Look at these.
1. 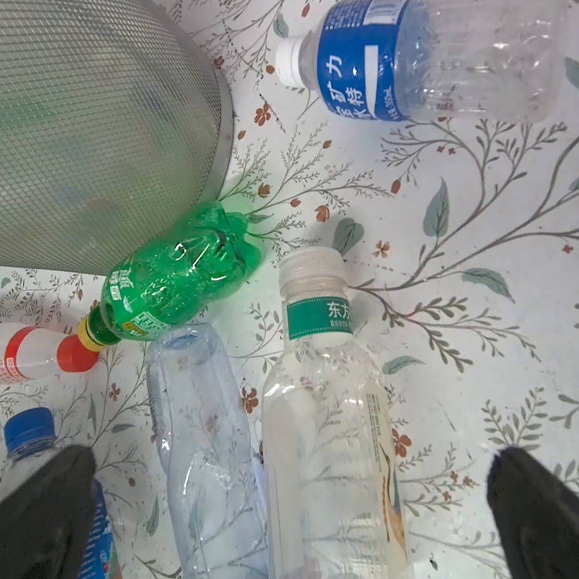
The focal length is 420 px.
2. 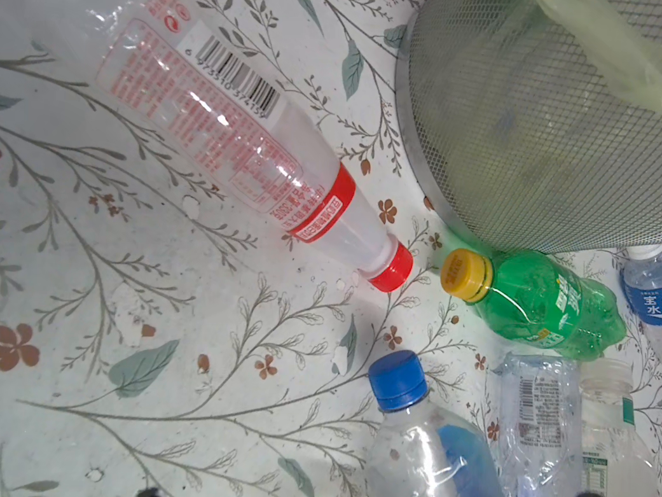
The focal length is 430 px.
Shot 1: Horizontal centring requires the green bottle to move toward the right.
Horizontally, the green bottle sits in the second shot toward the right.
